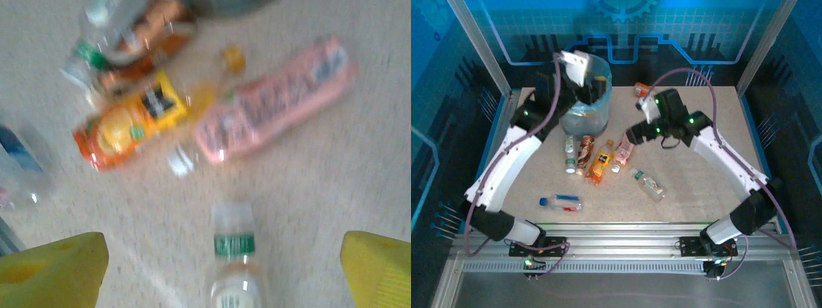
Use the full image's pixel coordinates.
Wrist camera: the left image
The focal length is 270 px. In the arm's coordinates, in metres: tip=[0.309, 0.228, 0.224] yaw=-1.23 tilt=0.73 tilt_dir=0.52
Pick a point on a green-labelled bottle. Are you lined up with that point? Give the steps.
Green-labelled bottle: pixel (231, 252)
Spot straight below the gripper: (251, 226)
Error right in the picture ≈ -0.018 m
Error up in the picture ≈ -0.022 m
Picture right, in the arm's axes = (cos(yaw), sin(yaw)) = (cos(-1.23), sin(-1.23)) = (0.334, -0.942)
Picture up, in the arm's axes = (-sin(yaw), cos(yaw)) = (0.942, 0.334)
Move = error right · picture right + error up · picture up = -0.018 · (0.334, -0.942) + (-0.022) · (0.942, 0.334) = (-0.027, 0.010) m
Goal = tip + move = (0.309, 0.228) + (-0.027, 0.010) = (0.282, 0.238) m
Length of the move = √((-0.027)² + 0.010²) = 0.029 m
Lined up (within 0.02 m)? 0.029 ≥ 0.02, so no
